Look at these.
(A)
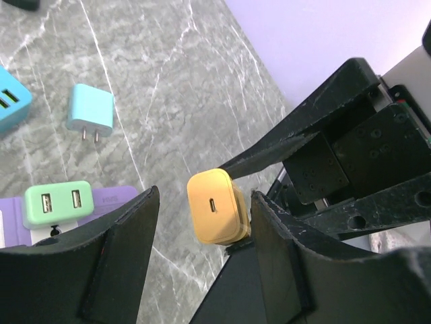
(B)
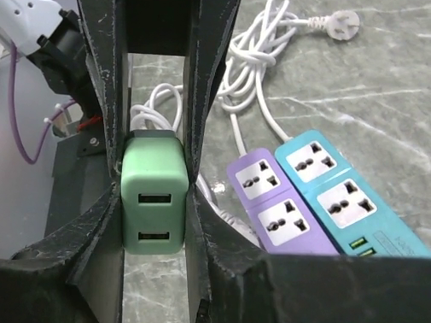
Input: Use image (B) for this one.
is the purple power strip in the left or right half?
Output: right
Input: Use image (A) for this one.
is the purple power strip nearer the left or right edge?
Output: left
